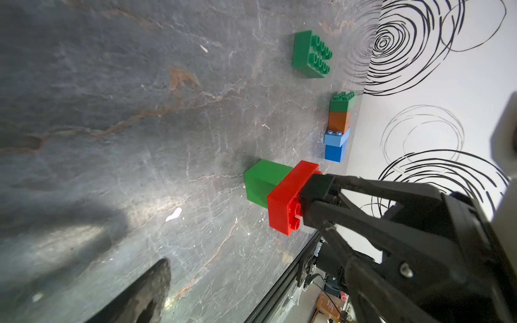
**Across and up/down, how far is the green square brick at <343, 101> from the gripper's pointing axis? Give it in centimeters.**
Go 15.8 cm right and 3.4 cm up.

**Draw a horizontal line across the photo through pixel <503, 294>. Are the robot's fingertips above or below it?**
In the photo, the robot's fingertips are above pixel <503, 294>.

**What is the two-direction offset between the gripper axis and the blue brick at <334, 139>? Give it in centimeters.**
It's 15.0 cm right and 3.0 cm down.

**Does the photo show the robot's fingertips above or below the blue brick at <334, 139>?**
In the photo, the robot's fingertips are below the blue brick at <334, 139>.

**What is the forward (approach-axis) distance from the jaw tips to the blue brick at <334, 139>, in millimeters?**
Approximately 265 mm.

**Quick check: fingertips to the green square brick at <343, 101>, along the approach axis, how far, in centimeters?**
27.6 cm in the pointing direction.

